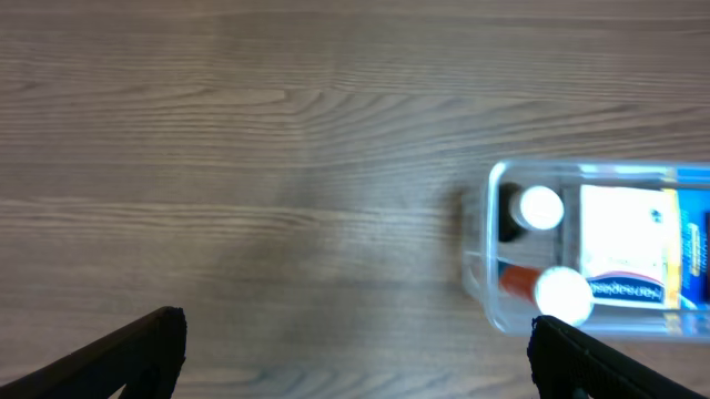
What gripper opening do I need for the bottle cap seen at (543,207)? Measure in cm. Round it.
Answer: The bottle cap seen at (543,207): about 4 centimeters.
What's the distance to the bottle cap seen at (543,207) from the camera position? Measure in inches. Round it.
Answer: Somewhere near 10 inches.
